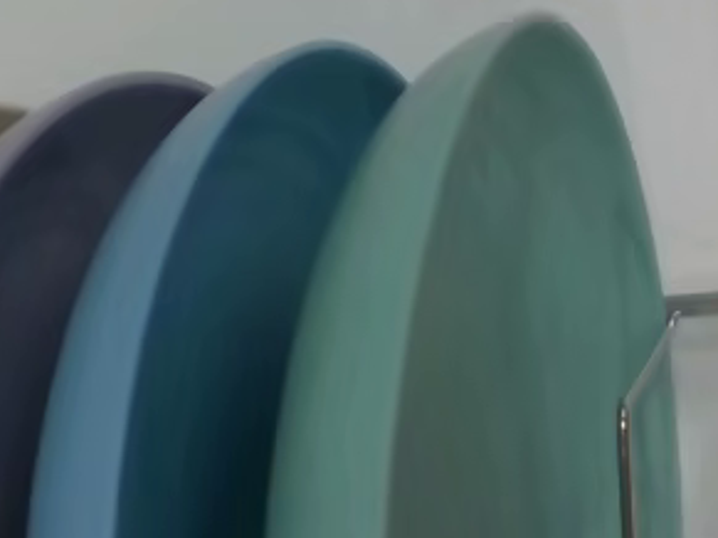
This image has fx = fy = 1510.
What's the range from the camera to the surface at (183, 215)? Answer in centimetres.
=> 21.4
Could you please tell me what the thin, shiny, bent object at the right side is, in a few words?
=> A metal wire, likely part of a rack.
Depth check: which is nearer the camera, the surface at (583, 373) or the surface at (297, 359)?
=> surface at (297, 359)
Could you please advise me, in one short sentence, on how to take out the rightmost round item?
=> Please grip it gently by the rim and lift it straight up, avoiding the metal wire and its neighbour.
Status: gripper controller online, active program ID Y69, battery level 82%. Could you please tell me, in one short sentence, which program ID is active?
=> The active program ID is Y69.
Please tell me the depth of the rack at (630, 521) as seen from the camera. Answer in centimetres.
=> 33.1
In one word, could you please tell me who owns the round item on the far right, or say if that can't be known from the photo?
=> Unknown
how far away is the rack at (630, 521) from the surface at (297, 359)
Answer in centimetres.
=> 15.2
